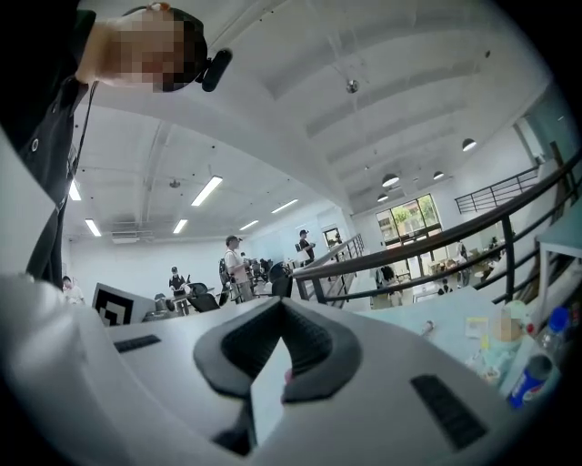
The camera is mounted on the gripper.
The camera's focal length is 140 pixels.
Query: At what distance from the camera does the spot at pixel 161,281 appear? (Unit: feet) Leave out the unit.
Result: 12
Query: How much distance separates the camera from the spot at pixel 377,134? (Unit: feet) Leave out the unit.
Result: 10
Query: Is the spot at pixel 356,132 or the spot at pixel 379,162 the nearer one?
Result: spot at pixel 356,132
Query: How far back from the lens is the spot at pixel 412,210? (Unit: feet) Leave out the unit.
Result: 15
